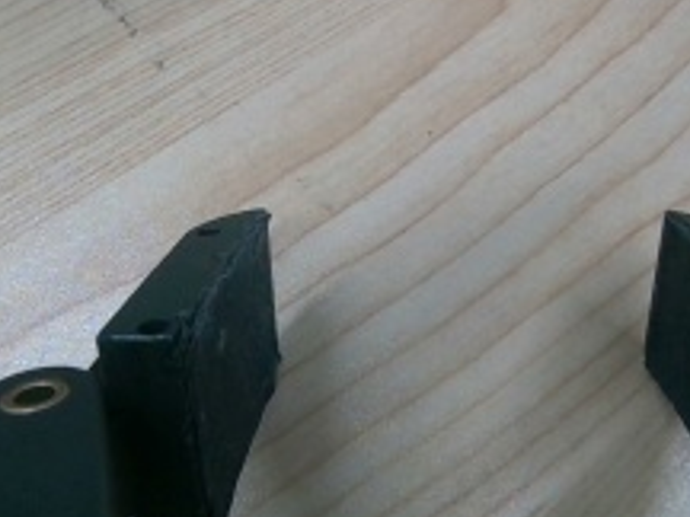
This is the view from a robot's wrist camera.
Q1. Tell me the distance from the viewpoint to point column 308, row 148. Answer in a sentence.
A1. The range from the camera to point column 308, row 148 is 12.7 cm.

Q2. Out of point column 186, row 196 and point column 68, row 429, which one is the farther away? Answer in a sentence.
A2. When point column 186, row 196 and point column 68, row 429 are compared by camera distance, the farther is point column 186, row 196.

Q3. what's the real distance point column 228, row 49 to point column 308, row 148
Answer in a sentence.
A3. In the real scene, point column 228, row 49 and point column 308, row 148 are separated by 2.9 cm, point to point.

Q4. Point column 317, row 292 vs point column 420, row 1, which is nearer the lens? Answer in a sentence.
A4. Of point column 317, row 292 and point column 420, row 1, the one in front from the camera's view is point column 317, row 292.

